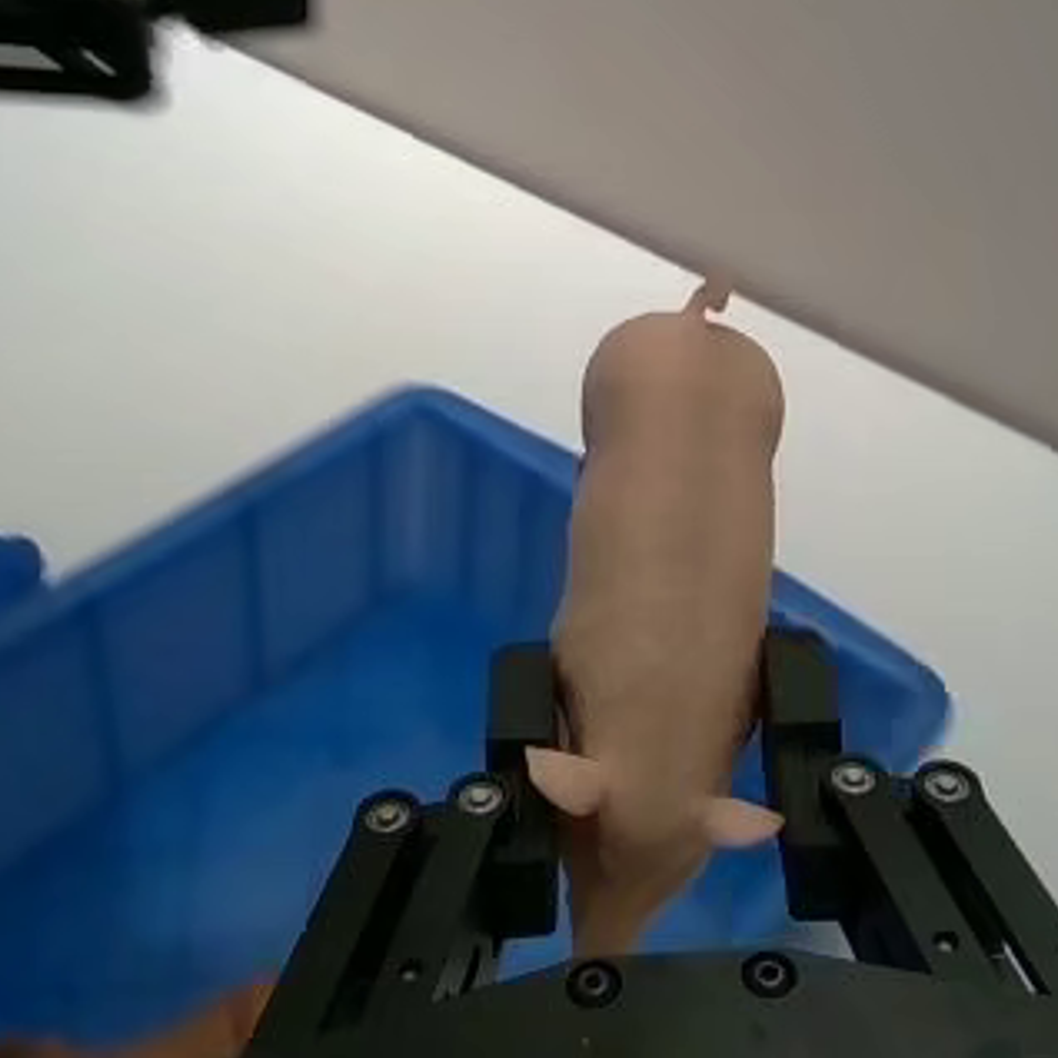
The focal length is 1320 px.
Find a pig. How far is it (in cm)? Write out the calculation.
Position in the image: (660, 630)
Edges: (558, 619), (767, 621)
Size in pixels = √((767 − 558)² + (621 − 619)²) = 209 px
True size ≈ 2.7 cm
Depth = focal length × true size / size in pixels = 1320 × 2.7 / 209 = 17.1 cm
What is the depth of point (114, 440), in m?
0.465
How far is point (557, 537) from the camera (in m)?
0.367
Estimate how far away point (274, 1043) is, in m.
0.116
